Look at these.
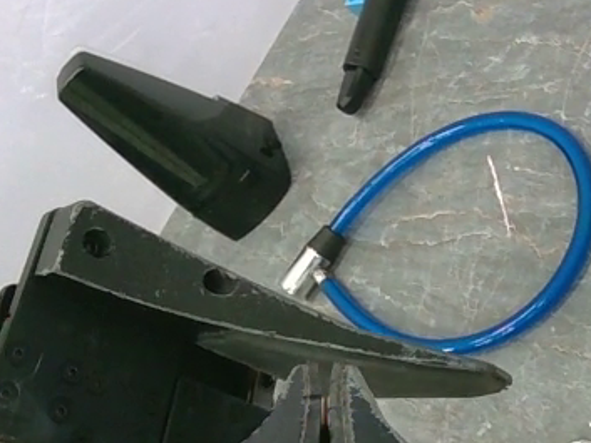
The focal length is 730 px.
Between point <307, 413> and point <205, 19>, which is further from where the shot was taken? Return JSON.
{"answer": "point <205, 19>"}

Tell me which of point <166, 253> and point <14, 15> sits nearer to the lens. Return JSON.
{"answer": "point <166, 253>"}

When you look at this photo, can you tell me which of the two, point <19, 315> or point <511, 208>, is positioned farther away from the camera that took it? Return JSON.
{"answer": "point <511, 208>"}

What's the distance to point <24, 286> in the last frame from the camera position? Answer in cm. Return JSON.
{"answer_cm": 18.1}

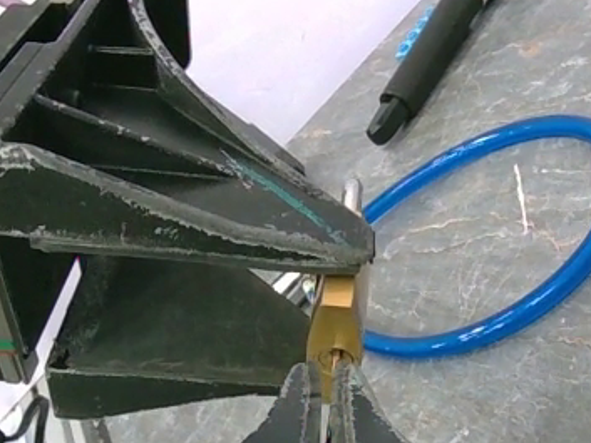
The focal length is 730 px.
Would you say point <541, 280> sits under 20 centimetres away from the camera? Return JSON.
{"answer": false}

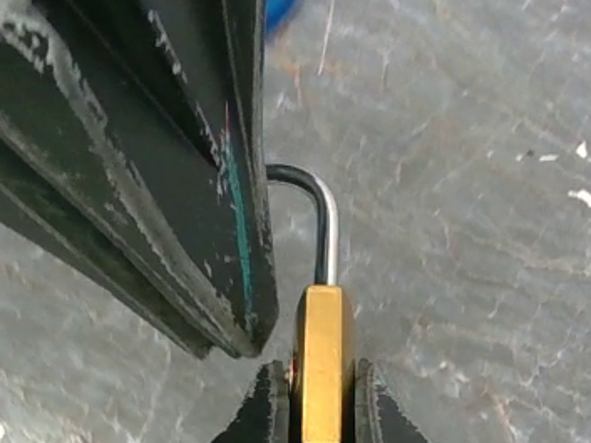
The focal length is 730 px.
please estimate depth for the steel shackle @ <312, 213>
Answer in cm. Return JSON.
{"answer_cm": 27.3}

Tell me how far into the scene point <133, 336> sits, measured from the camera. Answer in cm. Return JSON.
{"answer_cm": 23.8}

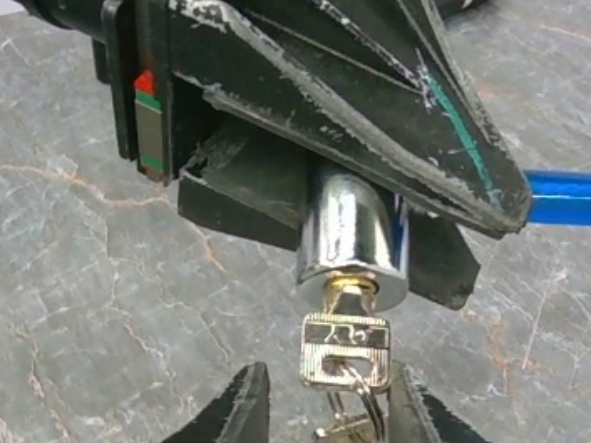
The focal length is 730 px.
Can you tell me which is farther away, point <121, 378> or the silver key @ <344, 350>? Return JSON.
{"answer": "point <121, 378>"}

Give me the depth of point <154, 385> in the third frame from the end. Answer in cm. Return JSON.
{"answer_cm": 18.3}

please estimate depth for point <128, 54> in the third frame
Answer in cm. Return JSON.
{"answer_cm": 12.3}

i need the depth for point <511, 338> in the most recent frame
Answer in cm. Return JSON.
{"answer_cm": 40.2}

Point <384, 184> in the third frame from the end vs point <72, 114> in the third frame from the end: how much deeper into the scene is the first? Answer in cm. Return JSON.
{"answer_cm": 38.8}

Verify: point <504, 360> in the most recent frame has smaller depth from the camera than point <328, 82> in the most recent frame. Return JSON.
{"answer": false}

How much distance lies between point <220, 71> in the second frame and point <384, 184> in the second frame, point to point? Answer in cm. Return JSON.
{"answer_cm": 31.1}

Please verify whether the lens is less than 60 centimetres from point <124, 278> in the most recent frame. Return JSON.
{"answer": true}

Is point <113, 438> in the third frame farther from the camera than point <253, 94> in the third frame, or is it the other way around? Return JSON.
{"answer": "point <113, 438> in the third frame"}

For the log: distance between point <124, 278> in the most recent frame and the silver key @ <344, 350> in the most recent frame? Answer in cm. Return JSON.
{"answer_cm": 31.0}

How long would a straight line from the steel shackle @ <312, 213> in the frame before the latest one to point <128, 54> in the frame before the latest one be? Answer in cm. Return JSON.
{"answer_cm": 15.5}

